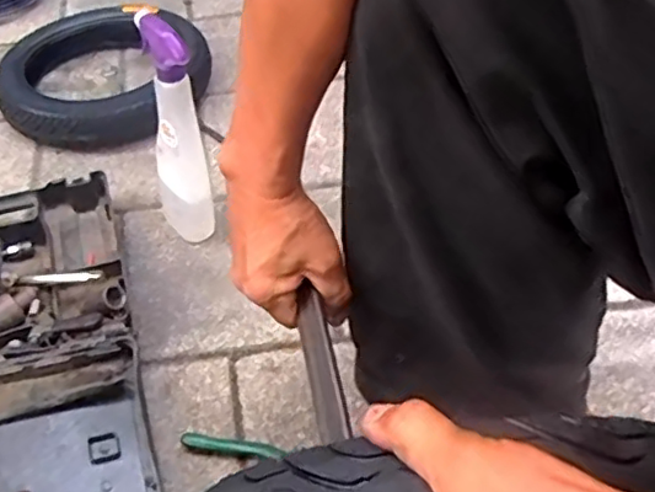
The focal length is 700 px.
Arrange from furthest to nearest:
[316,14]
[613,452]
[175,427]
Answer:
[175,427], [316,14], [613,452]

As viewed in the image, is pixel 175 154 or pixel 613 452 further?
pixel 175 154

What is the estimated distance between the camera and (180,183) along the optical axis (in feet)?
2.744

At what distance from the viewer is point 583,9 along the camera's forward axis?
0.392 metres

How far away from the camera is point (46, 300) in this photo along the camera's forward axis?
31.16 inches

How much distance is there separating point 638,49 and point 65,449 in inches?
22.96

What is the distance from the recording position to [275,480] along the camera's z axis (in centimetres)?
39.0

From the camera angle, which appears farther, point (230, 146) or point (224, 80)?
point (224, 80)

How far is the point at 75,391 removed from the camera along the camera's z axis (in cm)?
68.7

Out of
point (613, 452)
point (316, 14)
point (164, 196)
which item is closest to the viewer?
point (613, 452)

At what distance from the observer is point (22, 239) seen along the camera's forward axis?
858mm

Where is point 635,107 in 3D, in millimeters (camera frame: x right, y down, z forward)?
(158, -74, 403)

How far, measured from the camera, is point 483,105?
41.8 cm

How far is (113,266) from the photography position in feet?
2.730

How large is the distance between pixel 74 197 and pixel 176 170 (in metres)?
0.196

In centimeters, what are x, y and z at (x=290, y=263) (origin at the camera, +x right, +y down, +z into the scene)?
(-3.2, 1.3, 55.2)

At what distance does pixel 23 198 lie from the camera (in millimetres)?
888

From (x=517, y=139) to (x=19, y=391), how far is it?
1.760 feet

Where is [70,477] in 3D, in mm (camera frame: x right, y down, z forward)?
(-249, 224, 656)

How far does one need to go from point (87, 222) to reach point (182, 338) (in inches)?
9.40

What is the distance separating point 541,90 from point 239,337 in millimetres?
496

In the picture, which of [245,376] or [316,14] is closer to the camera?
[316,14]

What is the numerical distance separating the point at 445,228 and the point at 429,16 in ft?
0.490
